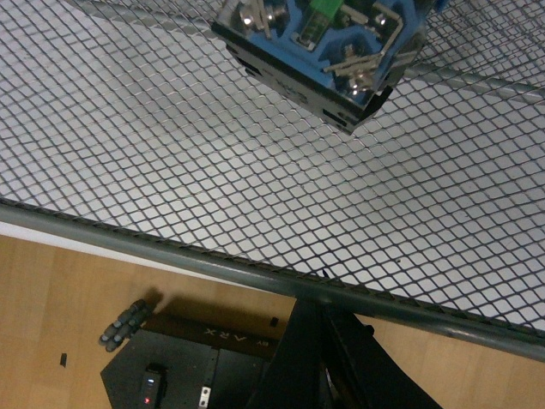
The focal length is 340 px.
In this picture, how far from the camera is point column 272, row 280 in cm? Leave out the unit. 8.6
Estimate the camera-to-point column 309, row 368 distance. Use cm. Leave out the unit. 6.5
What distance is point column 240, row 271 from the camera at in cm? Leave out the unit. 8.5
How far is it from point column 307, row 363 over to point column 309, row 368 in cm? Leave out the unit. 0.1
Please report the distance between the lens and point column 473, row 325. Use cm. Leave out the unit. 7.9
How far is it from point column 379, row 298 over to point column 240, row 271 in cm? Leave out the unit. 3.5
